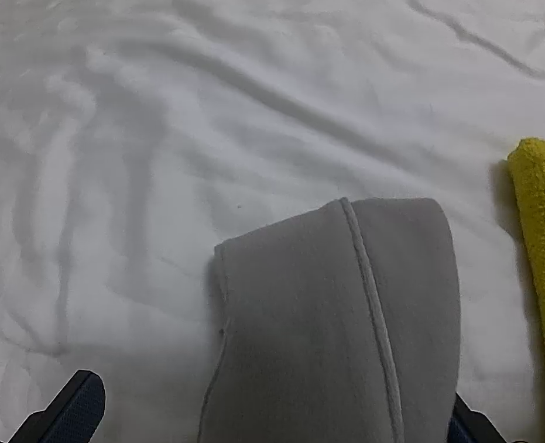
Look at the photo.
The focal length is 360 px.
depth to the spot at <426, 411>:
7.7 centimetres
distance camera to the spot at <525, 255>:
12.6 centimetres
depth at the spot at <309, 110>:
16.9 centimetres
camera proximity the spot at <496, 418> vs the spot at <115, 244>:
The spot at <496, 418>
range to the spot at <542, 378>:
10.2 centimetres
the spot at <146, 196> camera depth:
15.5 centimetres
